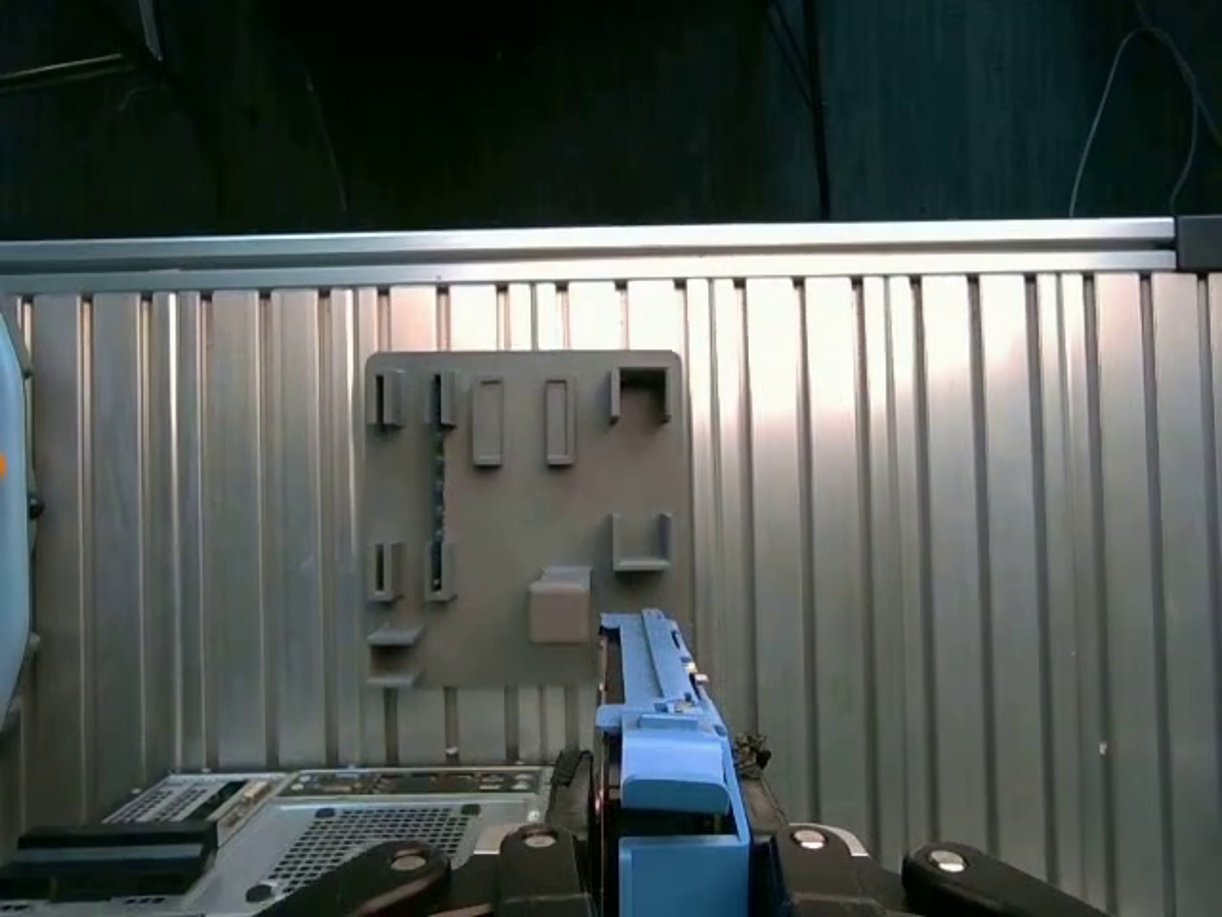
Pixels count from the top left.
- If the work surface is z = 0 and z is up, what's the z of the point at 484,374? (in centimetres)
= 1.8
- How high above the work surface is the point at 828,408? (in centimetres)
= 0.0
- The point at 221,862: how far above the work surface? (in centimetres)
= 12.7
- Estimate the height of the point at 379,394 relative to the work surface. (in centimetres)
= 2.8
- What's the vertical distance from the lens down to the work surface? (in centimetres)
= 50.2
